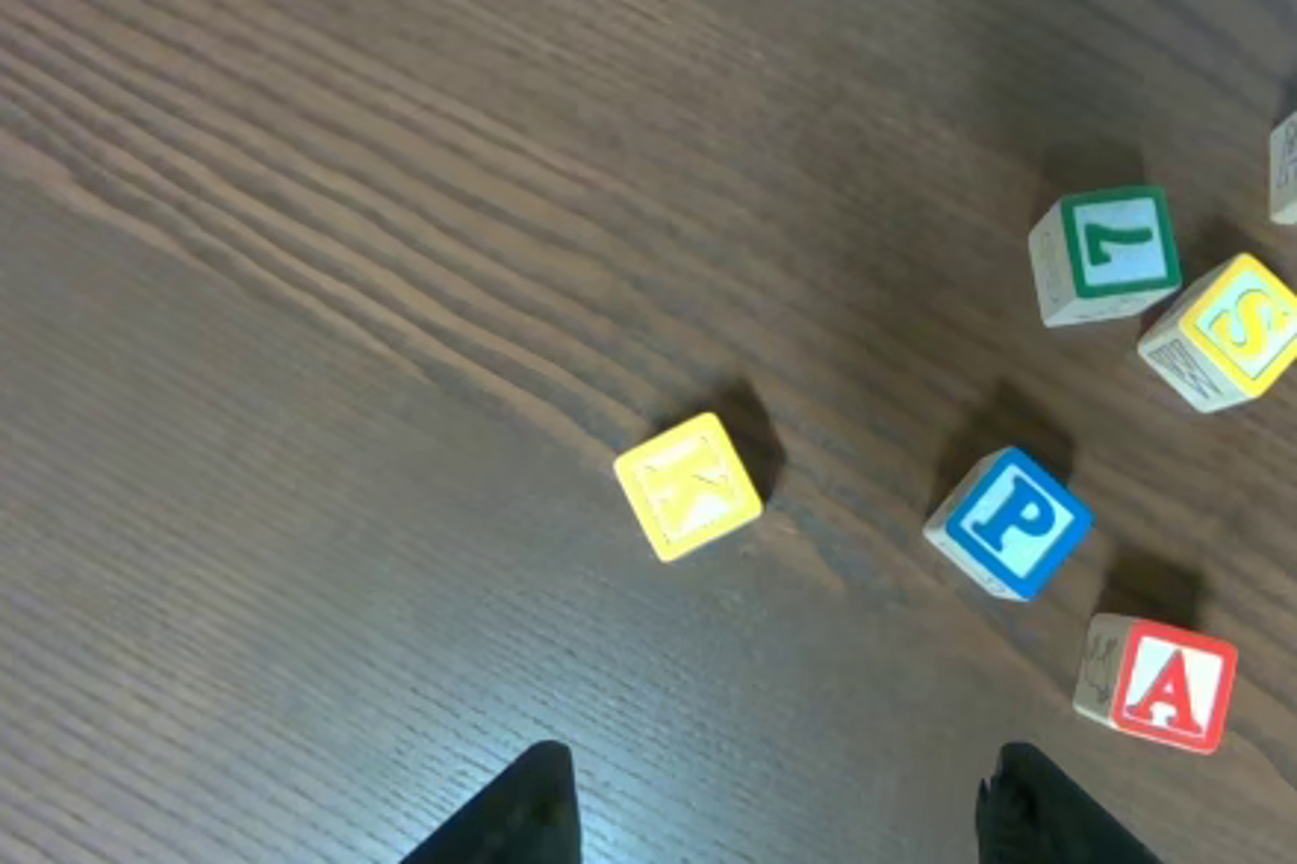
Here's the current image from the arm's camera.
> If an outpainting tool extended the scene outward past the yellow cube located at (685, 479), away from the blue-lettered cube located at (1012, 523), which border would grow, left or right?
left
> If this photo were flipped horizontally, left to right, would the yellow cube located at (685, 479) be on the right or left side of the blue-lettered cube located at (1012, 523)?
right
